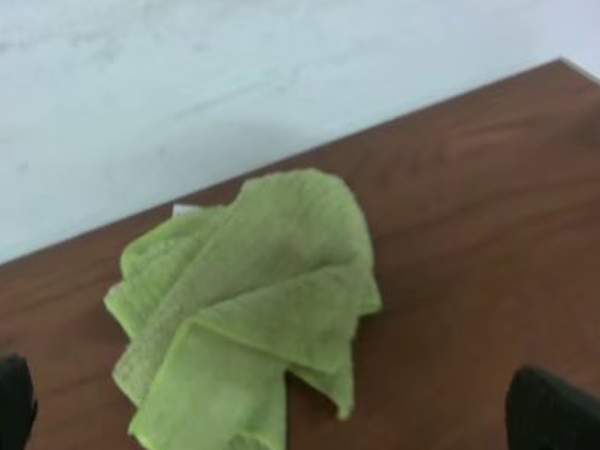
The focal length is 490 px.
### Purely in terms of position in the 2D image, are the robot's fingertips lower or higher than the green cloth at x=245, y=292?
lower

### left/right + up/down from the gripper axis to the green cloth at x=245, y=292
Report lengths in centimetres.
1.3cm to the left, 9.1cm down

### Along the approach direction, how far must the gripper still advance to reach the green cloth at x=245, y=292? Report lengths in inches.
7.0in

